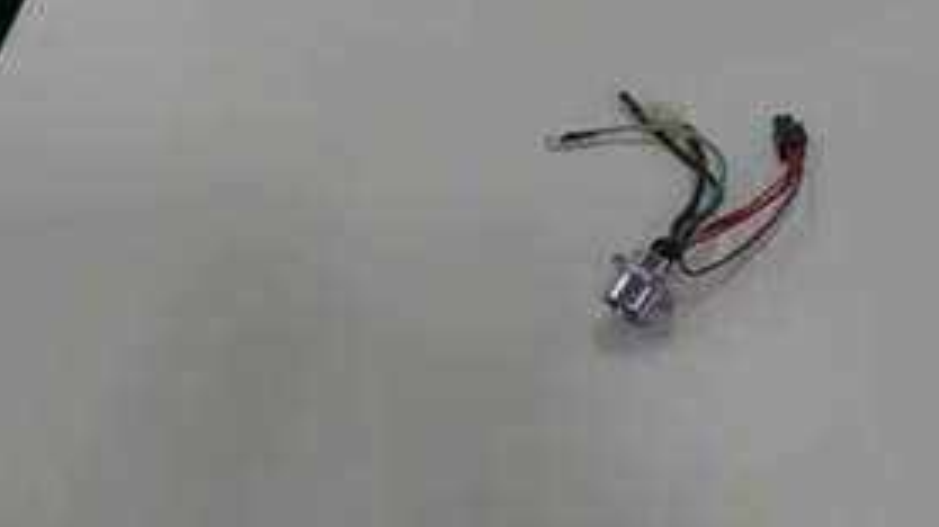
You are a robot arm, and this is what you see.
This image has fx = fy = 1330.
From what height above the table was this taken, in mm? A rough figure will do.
The camera is 474 millimetres above the table.
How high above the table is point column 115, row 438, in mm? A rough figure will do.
Relative to the table, the height of point column 115, row 438 is 0 millimetres.
